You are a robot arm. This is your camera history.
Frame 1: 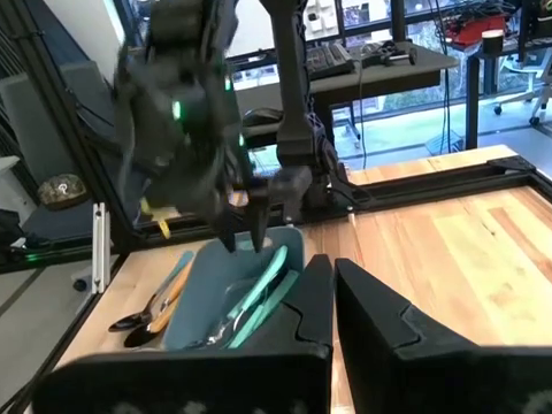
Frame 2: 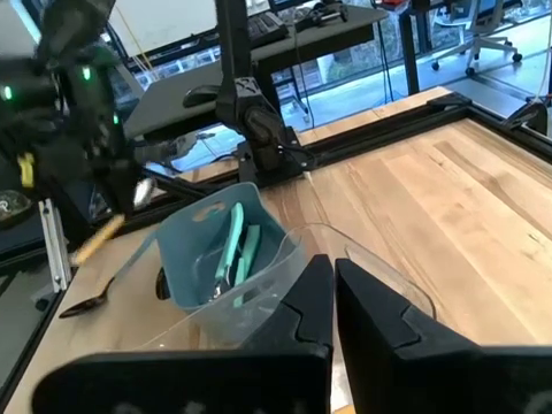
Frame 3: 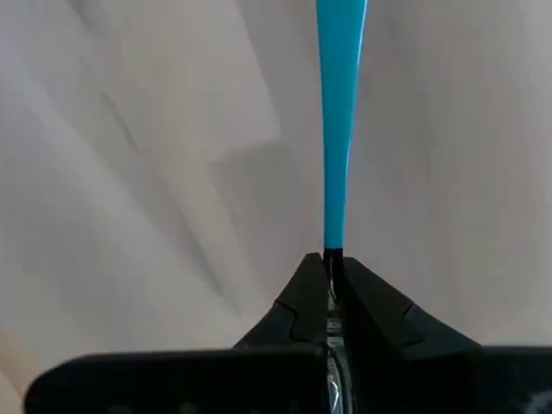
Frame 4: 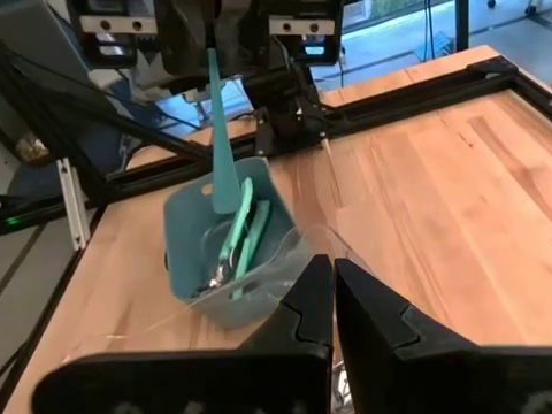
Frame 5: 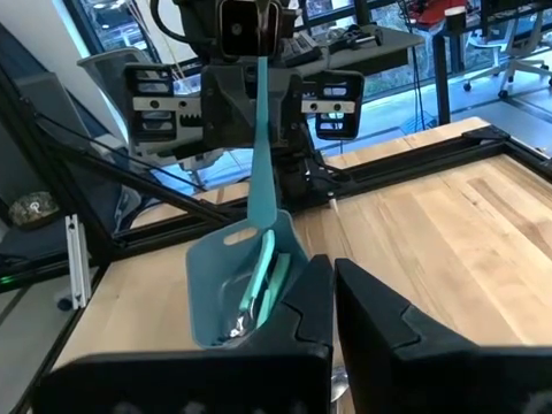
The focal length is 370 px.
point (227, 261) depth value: 52.1 cm
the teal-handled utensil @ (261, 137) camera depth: 23.4 cm
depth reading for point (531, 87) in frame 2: 248.2 cm
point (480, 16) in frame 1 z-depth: 224.7 cm
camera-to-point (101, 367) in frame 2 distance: 3.5 cm
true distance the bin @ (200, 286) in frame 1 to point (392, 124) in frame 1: 319.7 cm
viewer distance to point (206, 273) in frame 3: 16.8 cm
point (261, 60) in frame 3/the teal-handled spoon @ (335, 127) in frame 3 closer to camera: the teal-handled spoon @ (335, 127) in frame 3
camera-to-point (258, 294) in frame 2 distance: 37.1 cm
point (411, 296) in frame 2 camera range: 37.8 cm
